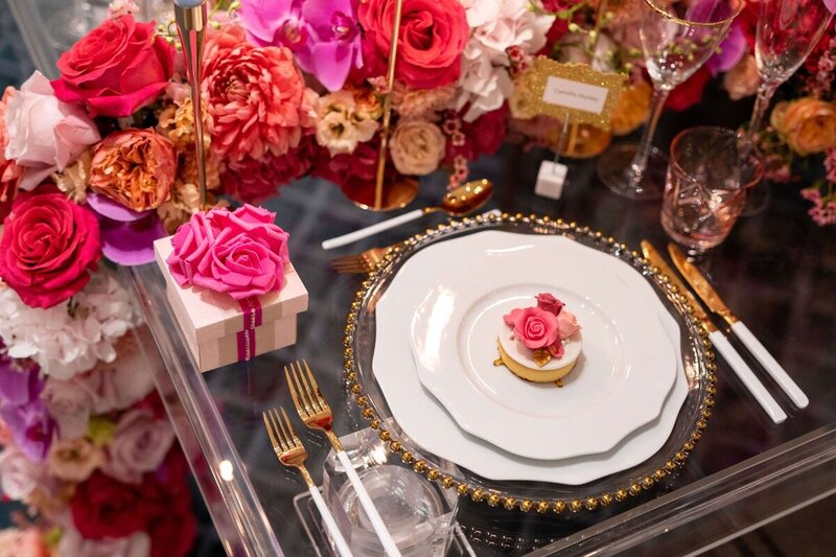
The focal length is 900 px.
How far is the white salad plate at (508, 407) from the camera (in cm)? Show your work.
Edge pixels: (412, 347), (675, 348)
Real size ≈ 29.7 cm
Apparent size = √((675 − 412)² + (348 − 347)²) = 263 px
Depth = focal length × real size ÷ apparent size = 900 × 29.7 ÷ 263 = 101.6 cm
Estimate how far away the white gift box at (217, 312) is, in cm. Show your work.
Edge pixels: (167, 300), (309, 300)
Real size ≈ 15.7 cm
Apparent size = 309 − 167 = 142 px
Depth = focal length × real size ÷ apparent size = 900 × 15.7 ÷ 142 = 99.5 cm
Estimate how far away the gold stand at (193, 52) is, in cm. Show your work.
Edge pixels: (199, 0), (200, 209)
Real size ≈ 21.7 cm
Apparent size = √((200 − 199)² + (209 − 0)²) = 209 px
Depth = focal length × real size ÷ apparent size = 900 × 21.7 ÷ 209 = 93.4 cm
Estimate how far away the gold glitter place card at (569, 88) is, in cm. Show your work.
Edge pixels: (515, 83), (618, 102)
Real size ≈ 14.3 cm
Apparent size = √((618 − 515)² + (102 − 83)²) = 105 px
Depth = focal length × real size ÷ apparent size = 900 × 14.3 ÷ 105 = 122.6 cm
